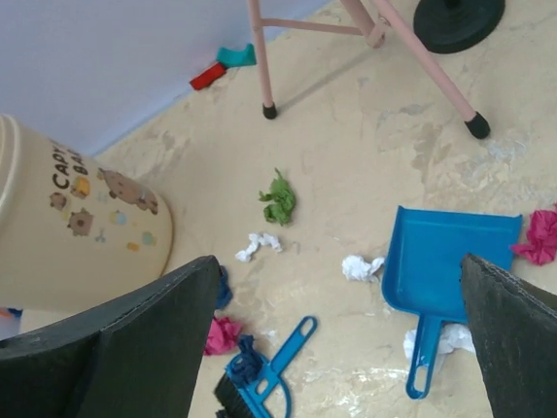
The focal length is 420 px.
For a narrow frame that holds only half the photo, left or right, which half should go in so the blue dustpan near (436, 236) is excluded?
a: right
b: left
b
Swiping the blue dustpan toward the gripper: left or right, from the camera's view?
a: left
b: right
a
